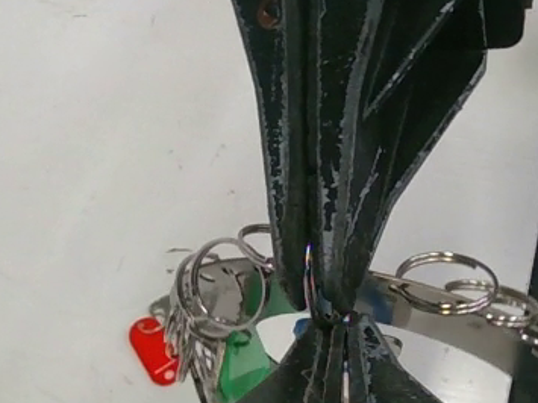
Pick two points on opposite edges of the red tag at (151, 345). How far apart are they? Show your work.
True size ~ 4.8 cm
Endpoints: (138, 318), (171, 383)
Size in the image = sqrt((171 - 138)**2 + (383 - 318)**2) = 73 px
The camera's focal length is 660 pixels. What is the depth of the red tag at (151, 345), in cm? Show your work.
Depth = focal length * true size / size in the image = 660 * 4.8 / 73 = 43.4 cm
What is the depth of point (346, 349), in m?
0.13
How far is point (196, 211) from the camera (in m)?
0.47
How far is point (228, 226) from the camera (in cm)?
45.7
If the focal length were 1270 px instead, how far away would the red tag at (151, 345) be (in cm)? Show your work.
Depth = focal length * true size / size in the image = 1270 * 4.8 / 73 = 83.5 cm
